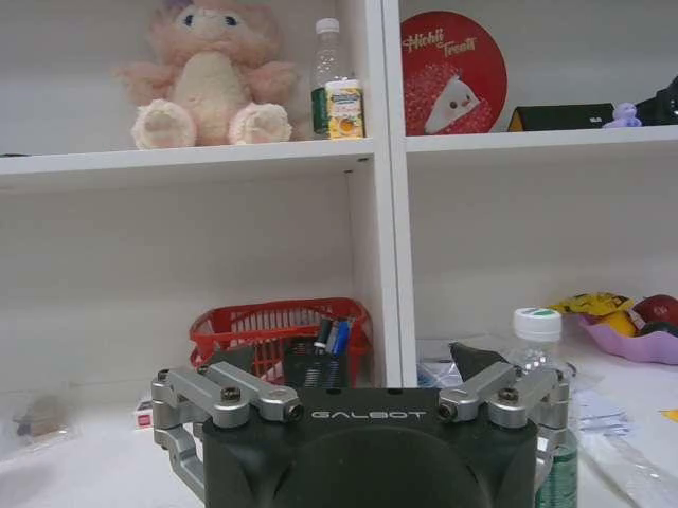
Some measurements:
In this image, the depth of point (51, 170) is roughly 17.5 inches.
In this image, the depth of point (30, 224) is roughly 26.3 inches.
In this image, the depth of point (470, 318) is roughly 30.2 inches.
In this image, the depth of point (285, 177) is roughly 26.6 inches.
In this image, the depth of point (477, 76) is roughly 25.4 inches.
